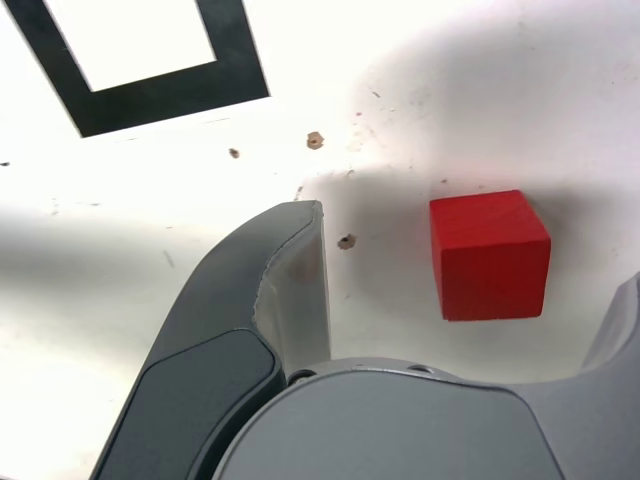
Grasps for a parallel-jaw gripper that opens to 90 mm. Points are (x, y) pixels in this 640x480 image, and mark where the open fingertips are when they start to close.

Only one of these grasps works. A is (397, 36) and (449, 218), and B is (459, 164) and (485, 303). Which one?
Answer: B

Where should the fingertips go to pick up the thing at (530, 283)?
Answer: [[408, 247], [553, 234]]

